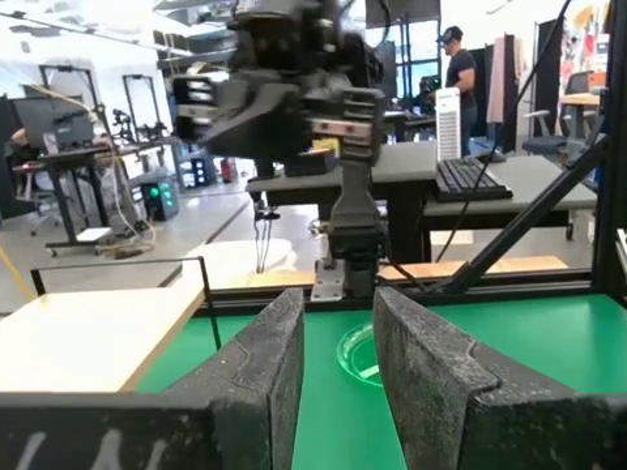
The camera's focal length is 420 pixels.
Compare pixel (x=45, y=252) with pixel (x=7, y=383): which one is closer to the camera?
pixel (x=7, y=383)
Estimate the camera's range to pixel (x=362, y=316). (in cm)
63.9 cm
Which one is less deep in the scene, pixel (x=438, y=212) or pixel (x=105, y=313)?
pixel (x=105, y=313)
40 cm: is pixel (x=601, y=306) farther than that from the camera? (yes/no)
yes
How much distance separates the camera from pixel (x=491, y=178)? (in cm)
101.1 cm
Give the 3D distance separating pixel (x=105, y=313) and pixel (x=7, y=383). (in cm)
10.7 cm
